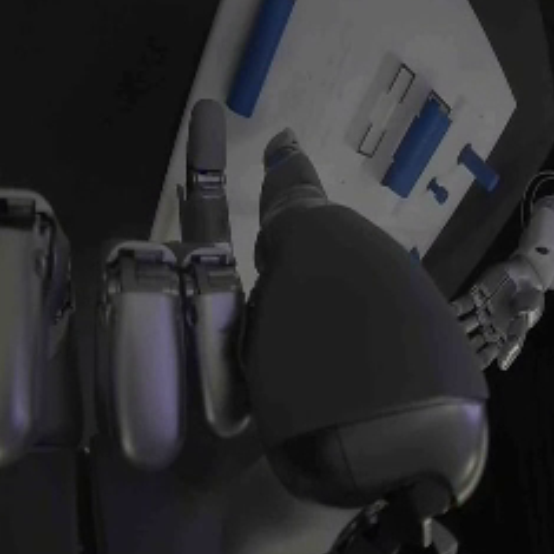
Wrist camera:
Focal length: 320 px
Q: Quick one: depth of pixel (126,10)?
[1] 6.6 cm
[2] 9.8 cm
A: [2]
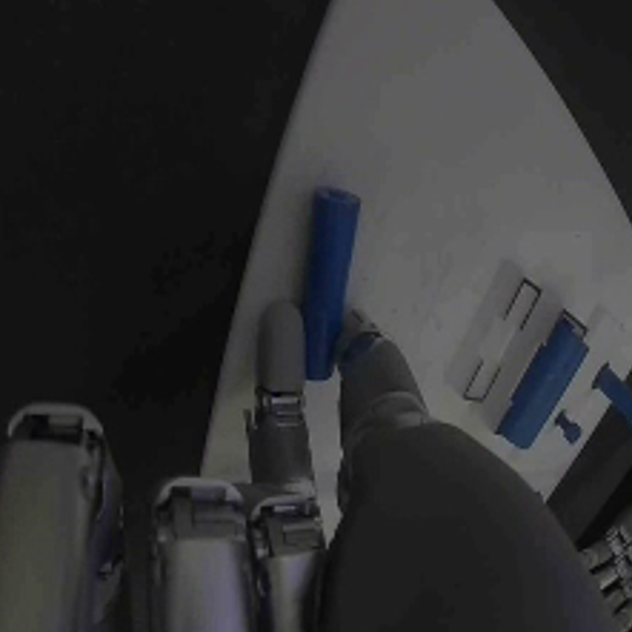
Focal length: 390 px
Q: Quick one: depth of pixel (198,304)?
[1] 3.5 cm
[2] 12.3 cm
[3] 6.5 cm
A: [2]
